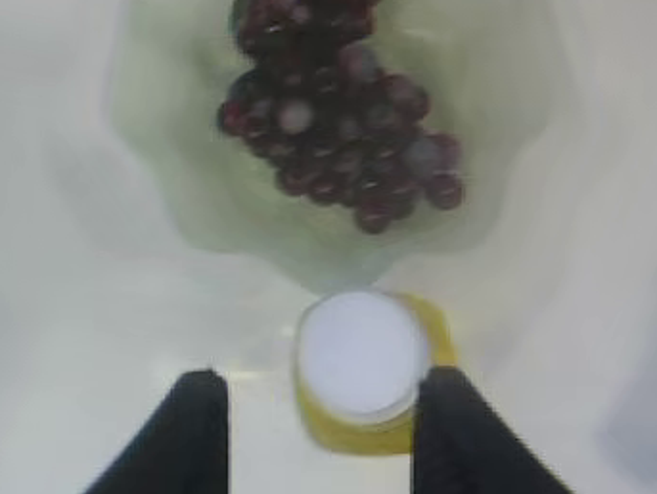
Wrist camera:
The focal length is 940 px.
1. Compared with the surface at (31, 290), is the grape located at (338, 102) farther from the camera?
no
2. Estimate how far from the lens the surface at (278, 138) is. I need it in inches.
Roughly 17.4 inches.
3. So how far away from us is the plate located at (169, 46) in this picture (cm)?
49.5 centimetres, roughly.
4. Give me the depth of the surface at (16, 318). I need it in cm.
51.0 centimetres from the camera.
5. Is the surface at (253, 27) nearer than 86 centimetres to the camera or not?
yes
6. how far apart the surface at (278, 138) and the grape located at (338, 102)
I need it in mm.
Best guess: 33 millimetres.
